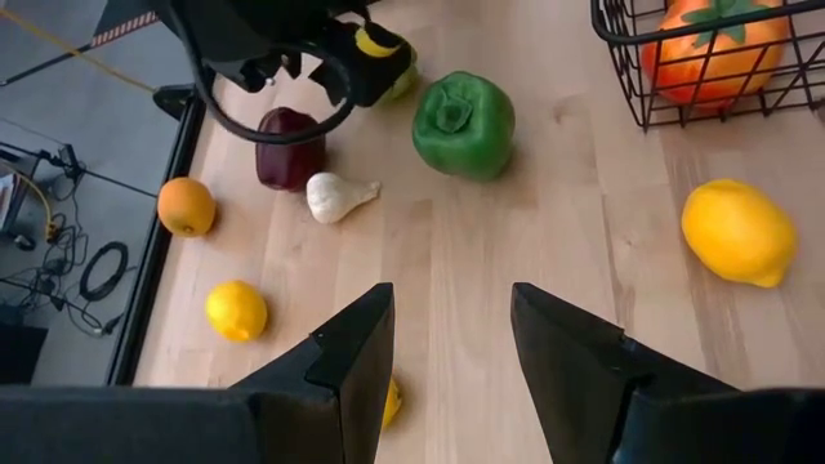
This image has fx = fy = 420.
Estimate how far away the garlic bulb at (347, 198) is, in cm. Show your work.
Real span ≈ 6.1 cm
Edge pixels: (307, 198), (371, 198)
Span in pixels = 371 − 307 = 64 px
Depth = focal length × real span ÷ span in pixels = 420 × 6.1 ÷ 64 = 40.0 cm
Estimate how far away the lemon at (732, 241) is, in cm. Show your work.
Real span ≈ 5.3 cm
Edge pixels: (717, 273), (758, 191)
Span in pixels = √((758 − 717)² + (273 − 191)²) = 92 px
Depth = focal length × real span ÷ span in pixels = 420 × 5.3 ÷ 92 = 24.2 cm
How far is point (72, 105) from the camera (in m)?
2.928
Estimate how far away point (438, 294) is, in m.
0.348
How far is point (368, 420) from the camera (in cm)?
7.6
